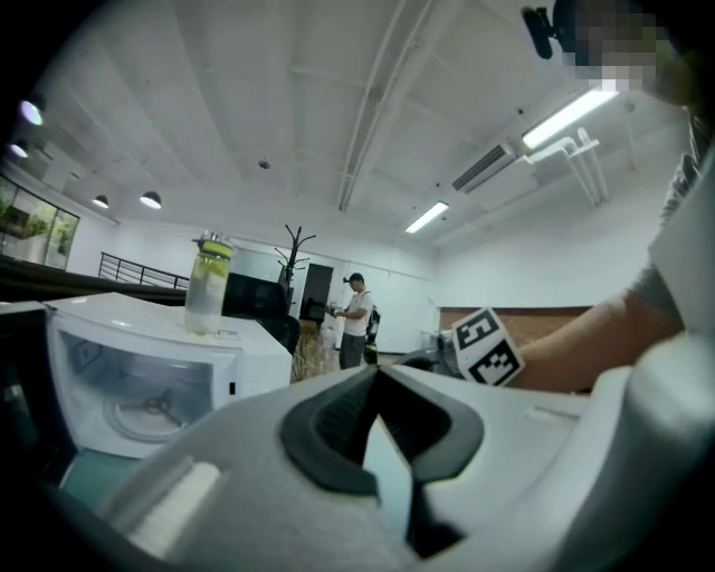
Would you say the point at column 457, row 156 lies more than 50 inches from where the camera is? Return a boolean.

true

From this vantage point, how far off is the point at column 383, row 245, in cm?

around 437.2 centimeters

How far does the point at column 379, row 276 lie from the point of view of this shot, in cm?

around 431.2 centimeters

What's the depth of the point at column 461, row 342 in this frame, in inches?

around 7.3 inches

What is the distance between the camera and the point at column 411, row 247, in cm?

around 458.5 centimeters

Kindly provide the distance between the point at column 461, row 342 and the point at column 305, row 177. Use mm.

around 4240 millimeters

